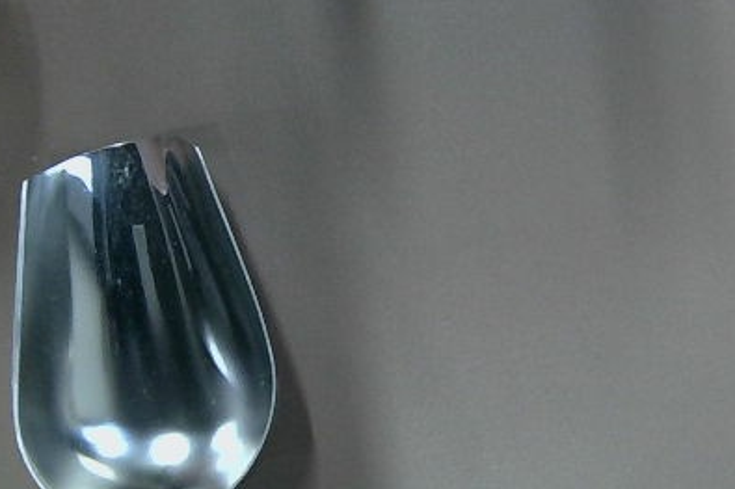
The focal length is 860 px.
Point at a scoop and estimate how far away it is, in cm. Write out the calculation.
Location: (144, 359)
Endpoints: (21, 448), (259, 448)
Size in the image = 259 − 21 = 238 px
Real size ≈ 8.5 cm
Distance from the camera = focal length × real size / size in the image = 860 × 8.5 / 238 = 30.7 cm
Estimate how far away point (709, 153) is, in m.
0.333
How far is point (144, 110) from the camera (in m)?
0.341
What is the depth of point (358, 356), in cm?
34.4
